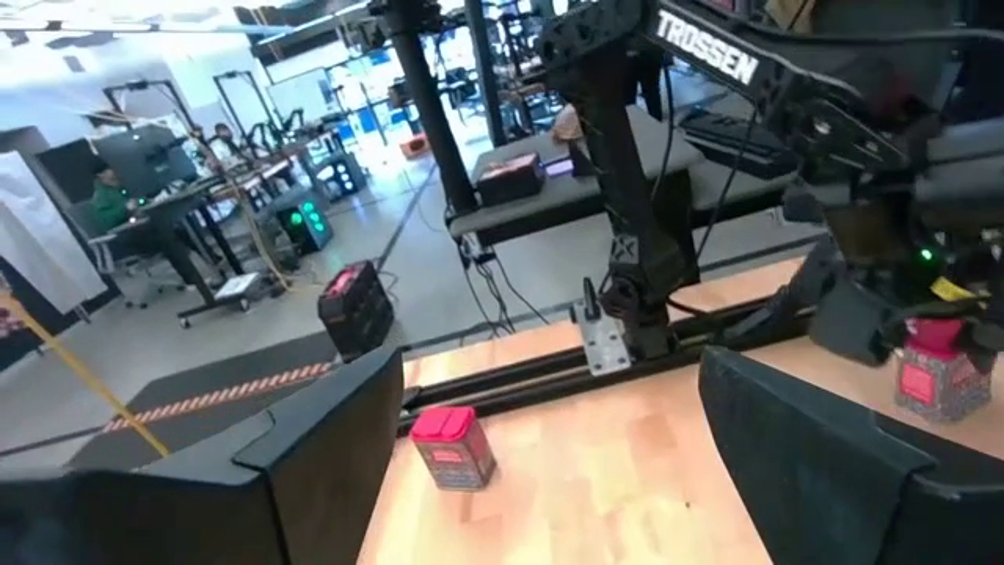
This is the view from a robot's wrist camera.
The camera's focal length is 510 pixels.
> Compared to 20 centimeters, is the red container located at (x=447, y=433) wider? (Y/N)
N
